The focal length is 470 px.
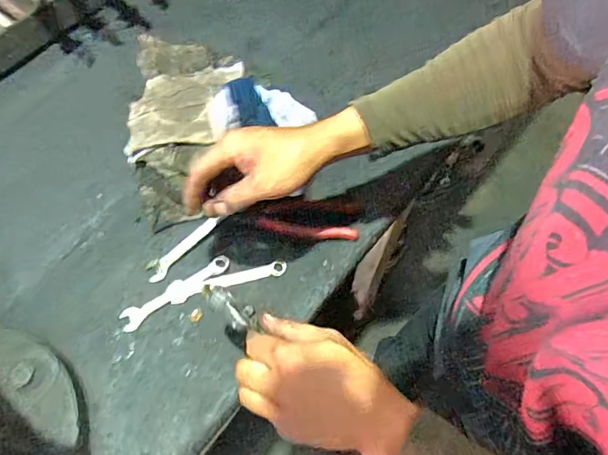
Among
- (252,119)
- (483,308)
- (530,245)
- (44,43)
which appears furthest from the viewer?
(44,43)

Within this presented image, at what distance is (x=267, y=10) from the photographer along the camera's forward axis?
798 mm

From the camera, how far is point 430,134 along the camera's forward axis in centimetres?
44.5

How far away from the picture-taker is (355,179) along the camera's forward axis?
0.653m

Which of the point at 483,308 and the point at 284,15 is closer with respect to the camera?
the point at 483,308

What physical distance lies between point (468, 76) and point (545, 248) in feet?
0.654

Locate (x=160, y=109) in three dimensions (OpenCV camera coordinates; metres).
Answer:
(-0.196, -0.161, 0.638)

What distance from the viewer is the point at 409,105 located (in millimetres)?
433

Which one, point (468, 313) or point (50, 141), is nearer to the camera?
point (468, 313)

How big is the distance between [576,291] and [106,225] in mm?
549

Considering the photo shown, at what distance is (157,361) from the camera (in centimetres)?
54.7

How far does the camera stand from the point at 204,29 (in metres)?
0.766

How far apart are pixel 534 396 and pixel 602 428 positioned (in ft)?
0.136

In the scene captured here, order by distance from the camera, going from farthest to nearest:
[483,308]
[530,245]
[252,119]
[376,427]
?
[252,119]
[483,308]
[376,427]
[530,245]

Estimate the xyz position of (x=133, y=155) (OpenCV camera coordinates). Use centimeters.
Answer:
(-22.9, -9.6, 62.5)

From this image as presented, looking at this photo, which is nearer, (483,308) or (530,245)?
(530,245)

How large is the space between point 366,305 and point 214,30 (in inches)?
19.87

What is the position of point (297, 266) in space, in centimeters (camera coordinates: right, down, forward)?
(-0.8, 5.0, 60.2)

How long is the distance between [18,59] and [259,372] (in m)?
0.665

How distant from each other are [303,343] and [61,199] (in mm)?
445

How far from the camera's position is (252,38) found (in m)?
0.755

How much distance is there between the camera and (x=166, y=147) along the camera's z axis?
0.612 m

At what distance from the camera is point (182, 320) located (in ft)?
1.863
